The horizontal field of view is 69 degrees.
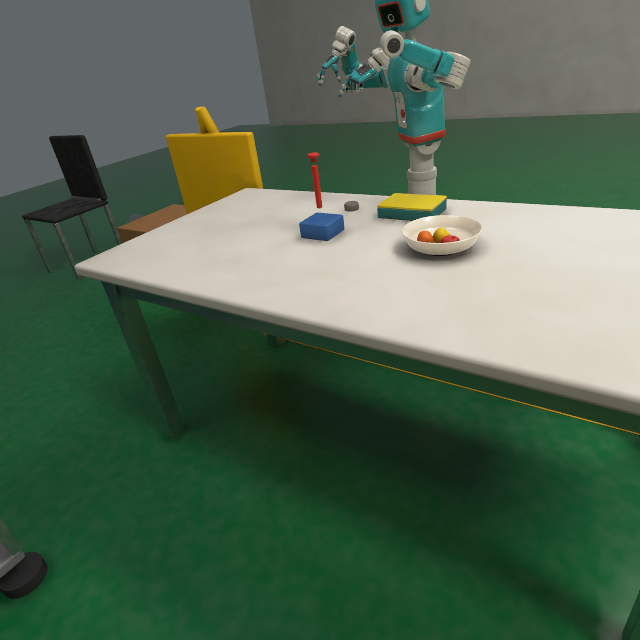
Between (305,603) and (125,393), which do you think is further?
(125,393)

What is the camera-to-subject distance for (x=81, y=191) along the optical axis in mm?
3515

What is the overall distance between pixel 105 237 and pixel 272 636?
12.635 feet

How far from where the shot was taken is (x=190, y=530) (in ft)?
4.77

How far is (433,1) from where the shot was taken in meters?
6.56

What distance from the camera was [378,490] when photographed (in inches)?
58.88

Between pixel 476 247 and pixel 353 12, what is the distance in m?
7.60

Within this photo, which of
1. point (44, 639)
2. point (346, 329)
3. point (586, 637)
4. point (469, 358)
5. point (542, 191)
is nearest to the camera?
point (469, 358)

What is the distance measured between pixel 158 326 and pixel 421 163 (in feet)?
5.52

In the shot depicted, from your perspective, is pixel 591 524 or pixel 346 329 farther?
pixel 591 524

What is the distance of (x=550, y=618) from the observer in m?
1.12

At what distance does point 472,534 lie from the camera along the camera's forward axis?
1.33 meters

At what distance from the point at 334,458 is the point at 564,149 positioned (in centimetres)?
465.3

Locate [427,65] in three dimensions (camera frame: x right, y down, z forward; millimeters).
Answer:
(297, -703, 1276)

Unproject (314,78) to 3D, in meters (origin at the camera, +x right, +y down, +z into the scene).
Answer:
(-0.097, -4.239, 8.112)

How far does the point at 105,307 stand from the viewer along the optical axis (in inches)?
115.16

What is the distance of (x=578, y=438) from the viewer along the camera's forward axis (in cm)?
157.6

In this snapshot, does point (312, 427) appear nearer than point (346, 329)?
No

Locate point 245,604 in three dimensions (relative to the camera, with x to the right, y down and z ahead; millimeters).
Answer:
(-200, 762, 1238)

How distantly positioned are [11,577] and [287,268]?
121.0cm

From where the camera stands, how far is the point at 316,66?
7983 millimetres

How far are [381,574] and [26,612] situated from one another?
99.7 cm

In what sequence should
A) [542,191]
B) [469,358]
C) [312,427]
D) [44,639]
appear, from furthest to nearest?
[542,191]
[312,427]
[44,639]
[469,358]
